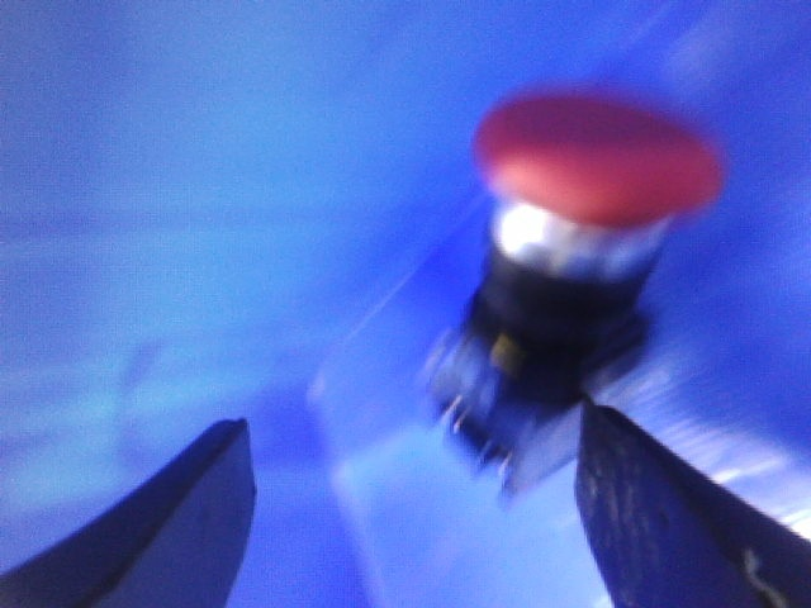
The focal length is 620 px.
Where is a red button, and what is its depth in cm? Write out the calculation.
Location: (601, 161)
Edges: (483, 121), (709, 200)
Apparent size = sqrt((709 - 483)**2 + (200 - 121)**2) = 239 px
Real size ~ 4.0 cm
Distance = focal length * real size / apparent size = 620 * 4.0 / 239 = 10.4 cm
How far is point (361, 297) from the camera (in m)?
0.222
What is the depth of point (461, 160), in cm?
15.6
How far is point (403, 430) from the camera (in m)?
0.228
